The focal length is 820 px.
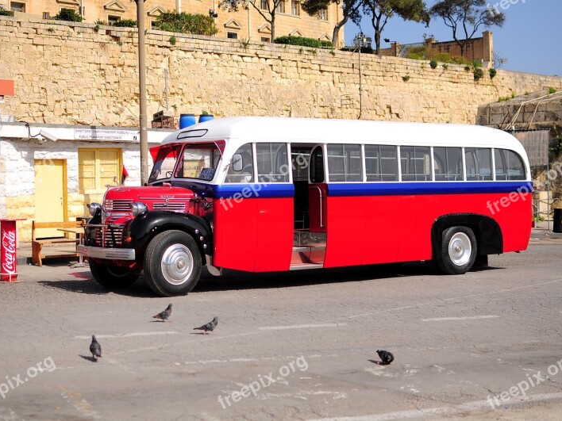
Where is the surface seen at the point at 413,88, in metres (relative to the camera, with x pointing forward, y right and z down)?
(37.58, 6.09, -5.60)

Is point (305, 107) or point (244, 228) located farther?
point (305, 107)

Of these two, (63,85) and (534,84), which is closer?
(63,85)

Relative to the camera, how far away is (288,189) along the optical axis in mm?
12179

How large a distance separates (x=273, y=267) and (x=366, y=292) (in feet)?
4.66

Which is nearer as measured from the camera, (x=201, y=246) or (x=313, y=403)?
(x=313, y=403)

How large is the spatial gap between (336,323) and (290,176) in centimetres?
340

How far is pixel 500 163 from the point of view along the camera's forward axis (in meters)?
14.8

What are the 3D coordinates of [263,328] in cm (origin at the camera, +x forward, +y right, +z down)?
(902, -19, 130)

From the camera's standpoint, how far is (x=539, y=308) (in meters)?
10.6

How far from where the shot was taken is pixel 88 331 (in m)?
8.69

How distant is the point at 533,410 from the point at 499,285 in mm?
6800

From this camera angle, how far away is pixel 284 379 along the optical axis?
6.80m

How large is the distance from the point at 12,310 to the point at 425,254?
687 centimetres

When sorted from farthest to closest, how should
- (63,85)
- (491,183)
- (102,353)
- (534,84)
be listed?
(534,84), (63,85), (491,183), (102,353)

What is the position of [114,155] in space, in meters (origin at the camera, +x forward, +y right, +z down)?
(21.61, -4.38, -1.44)

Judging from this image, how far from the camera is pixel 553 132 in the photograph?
1224 inches

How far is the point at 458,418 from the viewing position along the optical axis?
5.87 m

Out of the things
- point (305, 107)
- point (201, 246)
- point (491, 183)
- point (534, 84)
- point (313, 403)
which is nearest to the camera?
point (313, 403)

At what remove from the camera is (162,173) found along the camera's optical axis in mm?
12709

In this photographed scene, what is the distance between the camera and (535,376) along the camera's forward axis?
7.06 metres

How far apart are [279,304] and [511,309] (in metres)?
2.99

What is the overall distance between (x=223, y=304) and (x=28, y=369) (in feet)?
13.0
